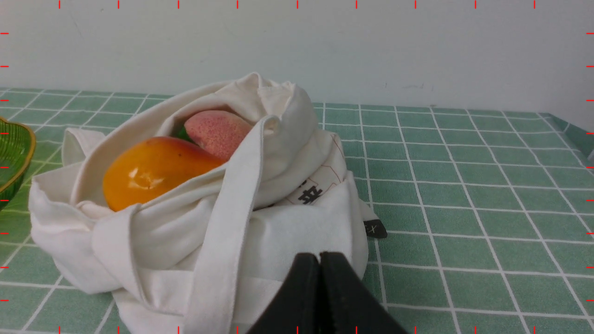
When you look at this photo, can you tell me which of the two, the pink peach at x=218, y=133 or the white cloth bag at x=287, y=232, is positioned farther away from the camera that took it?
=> the pink peach
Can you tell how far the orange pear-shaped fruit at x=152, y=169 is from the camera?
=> approx. 0.281 metres
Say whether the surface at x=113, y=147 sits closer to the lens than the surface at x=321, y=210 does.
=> no
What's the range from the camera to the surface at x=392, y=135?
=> approx. 0.524 metres
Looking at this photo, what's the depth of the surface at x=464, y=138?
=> approx. 0.520 metres
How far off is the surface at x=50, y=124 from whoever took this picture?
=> approx. 0.518 metres
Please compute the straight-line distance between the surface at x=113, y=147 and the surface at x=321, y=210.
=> approx. 0.181 metres
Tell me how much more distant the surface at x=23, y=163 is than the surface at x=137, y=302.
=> approx. 0.167 metres
